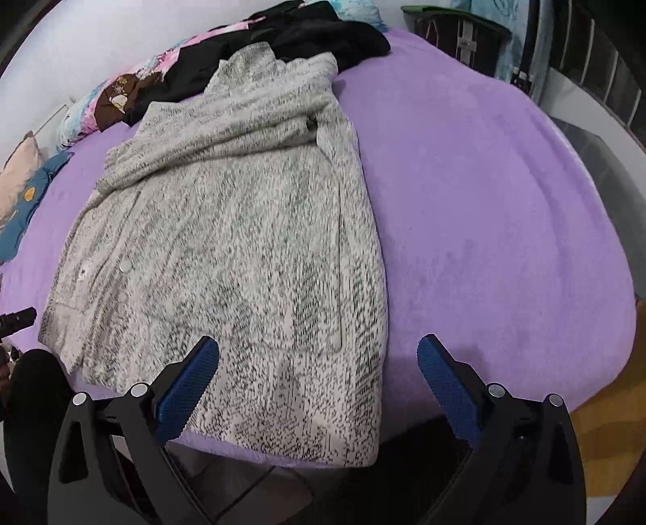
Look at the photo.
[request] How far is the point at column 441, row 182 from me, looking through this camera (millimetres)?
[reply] around 225mm
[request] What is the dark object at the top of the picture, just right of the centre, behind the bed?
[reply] A dark bin or basket
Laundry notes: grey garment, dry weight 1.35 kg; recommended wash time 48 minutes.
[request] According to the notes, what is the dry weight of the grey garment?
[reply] 1.35 kg
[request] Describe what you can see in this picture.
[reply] A speckled grey garment is laid out on a bed covered with a purple sheet, with a black cloth and some patterned fabric beyond it. Two black gripper jaws with blue pads reach in from the bottom of the view. A dark bin stands behind the bed, and a bit of wooden floor shows at the right.
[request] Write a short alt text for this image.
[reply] A robot gripper's view of a speckled grey garment spread on a purple bed sheet.
